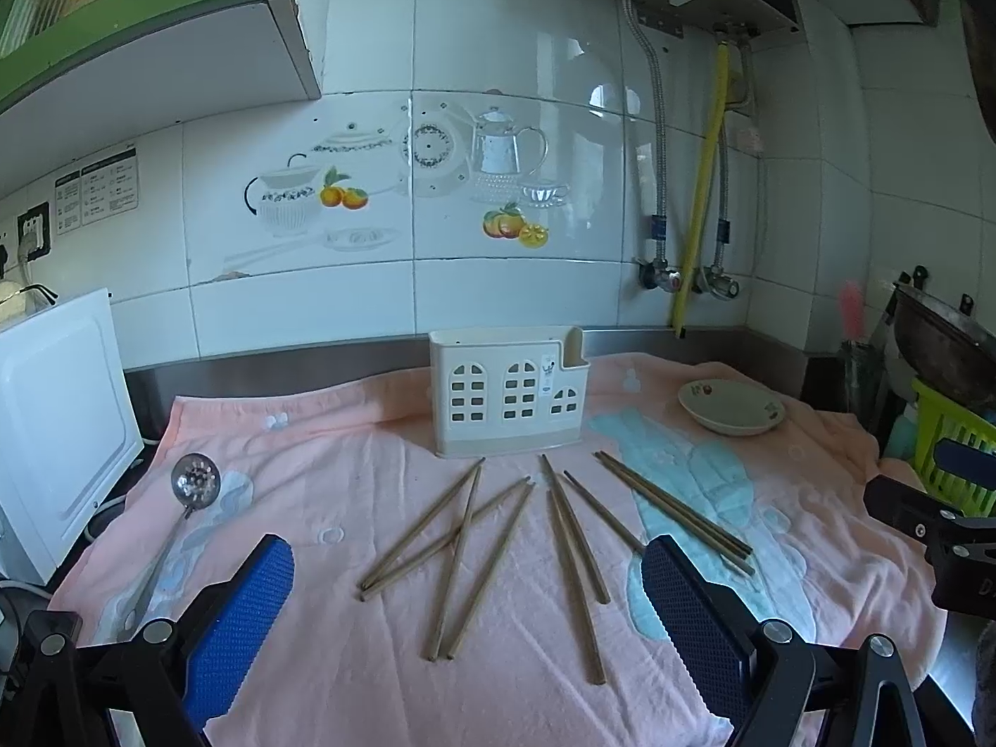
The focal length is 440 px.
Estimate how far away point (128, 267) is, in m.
0.46
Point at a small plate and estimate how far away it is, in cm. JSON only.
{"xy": [730, 408], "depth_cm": 60.9}
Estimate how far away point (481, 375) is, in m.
0.48
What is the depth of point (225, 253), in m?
0.50
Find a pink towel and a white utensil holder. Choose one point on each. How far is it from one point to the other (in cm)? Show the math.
Pink towel: at (348, 738), depth ~ 20.5 cm
White utensil holder: at (507, 389), depth ~ 49.7 cm
Offset in the image plane ~ 25.8 cm
Depth offset = 49.7 - 20.5 = 29.2 cm
Distance = sqrt(offset in the image plane**2 + depth offset**2) = sqrt(25.8**2 + 29.2**2) = 39.0 cm
